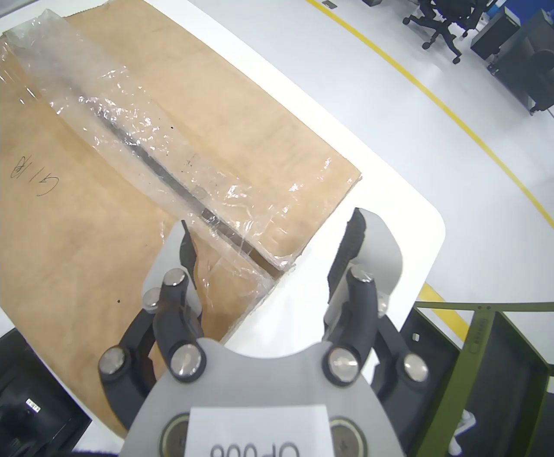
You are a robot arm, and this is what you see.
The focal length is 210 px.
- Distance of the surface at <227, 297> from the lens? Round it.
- about 13 centimeters
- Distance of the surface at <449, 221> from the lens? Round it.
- about 123 centimeters
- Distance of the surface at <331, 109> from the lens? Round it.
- about 129 centimeters
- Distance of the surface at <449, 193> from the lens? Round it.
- about 130 centimeters
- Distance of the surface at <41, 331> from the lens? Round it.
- about 11 centimeters
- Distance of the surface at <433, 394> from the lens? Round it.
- about 77 centimeters
